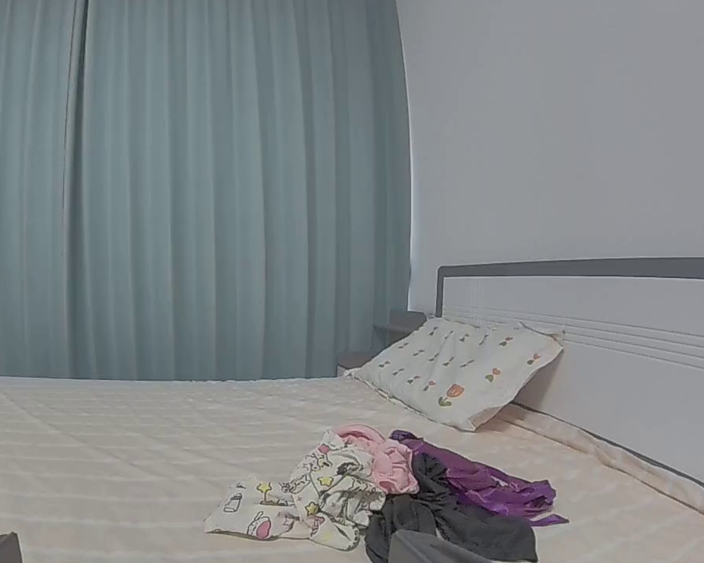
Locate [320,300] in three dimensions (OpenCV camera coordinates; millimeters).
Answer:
(-147, 92, 1958)

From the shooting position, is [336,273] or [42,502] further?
[336,273]

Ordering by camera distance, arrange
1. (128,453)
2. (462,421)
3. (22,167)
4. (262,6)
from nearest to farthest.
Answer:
1. (128,453)
2. (462,421)
3. (22,167)
4. (262,6)

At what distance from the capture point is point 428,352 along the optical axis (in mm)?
1455

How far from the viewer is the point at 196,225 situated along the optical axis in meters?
1.730

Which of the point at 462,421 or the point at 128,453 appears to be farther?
the point at 462,421

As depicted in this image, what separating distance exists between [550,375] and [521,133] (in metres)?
0.759

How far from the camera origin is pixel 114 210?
1.597 metres

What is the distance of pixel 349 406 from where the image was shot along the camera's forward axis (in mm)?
1222

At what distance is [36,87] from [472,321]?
2.174 m

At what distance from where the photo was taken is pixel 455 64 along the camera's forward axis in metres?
1.686

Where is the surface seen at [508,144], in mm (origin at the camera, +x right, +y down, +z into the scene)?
(554, -467, 1426)

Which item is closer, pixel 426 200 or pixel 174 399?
pixel 174 399

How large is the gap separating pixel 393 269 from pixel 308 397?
97.2 cm

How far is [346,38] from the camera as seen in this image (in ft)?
6.609

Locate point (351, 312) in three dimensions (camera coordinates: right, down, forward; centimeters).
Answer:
(0.0, 15.1, 203.2)

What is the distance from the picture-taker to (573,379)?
1090mm

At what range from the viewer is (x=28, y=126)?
1.451m

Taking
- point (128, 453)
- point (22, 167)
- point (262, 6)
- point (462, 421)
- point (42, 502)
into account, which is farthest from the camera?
point (262, 6)

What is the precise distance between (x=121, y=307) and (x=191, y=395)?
0.709m

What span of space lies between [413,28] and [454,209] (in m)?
0.979

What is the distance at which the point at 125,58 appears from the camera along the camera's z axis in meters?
1.625

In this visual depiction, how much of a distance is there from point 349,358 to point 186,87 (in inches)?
59.45
